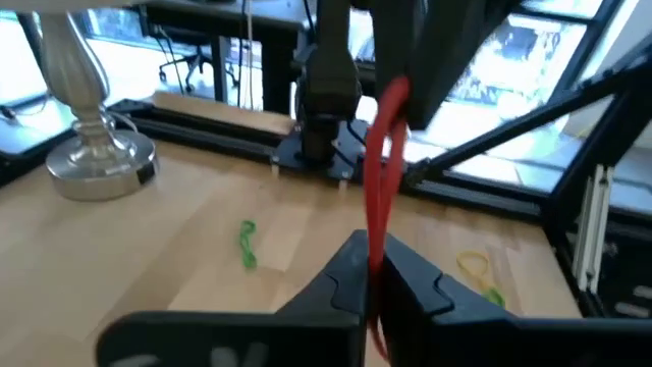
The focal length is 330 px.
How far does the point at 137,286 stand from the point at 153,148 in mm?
220

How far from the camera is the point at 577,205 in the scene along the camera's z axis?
1.457 feet

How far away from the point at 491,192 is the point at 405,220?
0.163m

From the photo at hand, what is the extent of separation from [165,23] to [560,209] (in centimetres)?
88.7

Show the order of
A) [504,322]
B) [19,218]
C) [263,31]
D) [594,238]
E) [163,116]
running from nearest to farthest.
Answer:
[504,322] → [19,218] → [594,238] → [163,116] → [263,31]

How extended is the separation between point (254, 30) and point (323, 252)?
574 millimetres

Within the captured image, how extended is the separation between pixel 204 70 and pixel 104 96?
293.3 cm

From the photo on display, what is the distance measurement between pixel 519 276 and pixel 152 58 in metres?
3.813

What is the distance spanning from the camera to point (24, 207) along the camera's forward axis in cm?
39.4

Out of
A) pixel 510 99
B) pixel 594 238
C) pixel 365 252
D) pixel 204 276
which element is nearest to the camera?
pixel 365 252

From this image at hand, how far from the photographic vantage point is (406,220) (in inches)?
18.10

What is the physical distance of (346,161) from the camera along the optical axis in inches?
19.82

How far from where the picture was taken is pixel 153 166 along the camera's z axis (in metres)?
0.460

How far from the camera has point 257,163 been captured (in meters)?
0.528

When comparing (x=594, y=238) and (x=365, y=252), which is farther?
(x=594, y=238)

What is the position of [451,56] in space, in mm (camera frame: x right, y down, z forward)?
(28, -30, 74)

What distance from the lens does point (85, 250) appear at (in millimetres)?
355

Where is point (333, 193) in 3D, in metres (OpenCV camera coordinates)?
(0.007, 0.009, 0.490)

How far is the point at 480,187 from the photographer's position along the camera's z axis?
51.7 cm

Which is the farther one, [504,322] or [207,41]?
[207,41]

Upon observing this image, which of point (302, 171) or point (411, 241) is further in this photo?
point (302, 171)

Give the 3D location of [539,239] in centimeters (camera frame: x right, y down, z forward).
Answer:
(29.8, 7.4, 46.3)

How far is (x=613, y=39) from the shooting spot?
8.012 feet
